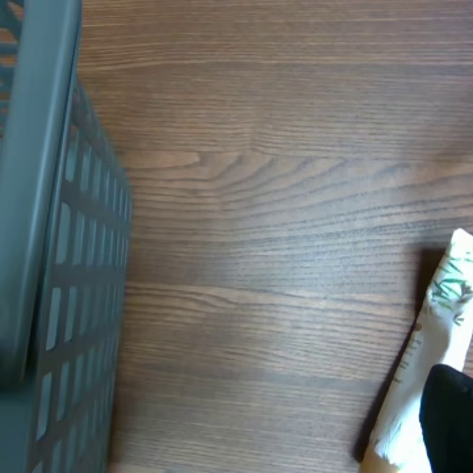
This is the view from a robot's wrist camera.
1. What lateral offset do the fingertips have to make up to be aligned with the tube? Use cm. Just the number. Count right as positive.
19.9
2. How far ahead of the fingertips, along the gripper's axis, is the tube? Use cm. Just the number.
19.5
